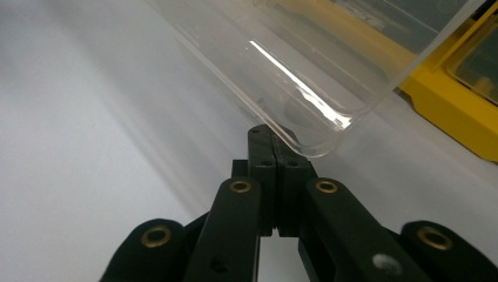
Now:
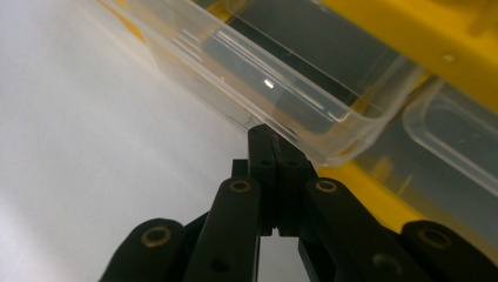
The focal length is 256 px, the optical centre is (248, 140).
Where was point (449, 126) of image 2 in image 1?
out of view
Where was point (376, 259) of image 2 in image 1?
on the gripper
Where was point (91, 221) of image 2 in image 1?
[201, 121]
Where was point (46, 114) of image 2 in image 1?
[163, 39]
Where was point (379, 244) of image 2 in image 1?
on the gripper
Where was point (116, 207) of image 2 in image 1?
[223, 112]
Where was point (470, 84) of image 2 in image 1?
out of view
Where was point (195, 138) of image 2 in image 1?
[292, 64]
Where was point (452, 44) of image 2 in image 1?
out of view
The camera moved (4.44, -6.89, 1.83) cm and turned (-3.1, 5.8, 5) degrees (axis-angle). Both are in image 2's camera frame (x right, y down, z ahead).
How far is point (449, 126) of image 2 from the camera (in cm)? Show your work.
Same point in image 1: out of view, so can't triangulate
Estimated depth ≈ 7.0 cm
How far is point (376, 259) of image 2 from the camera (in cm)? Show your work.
Same point in image 1: it moves with the camera, so can't triangulate
Estimated depth ≈ 4.8 cm
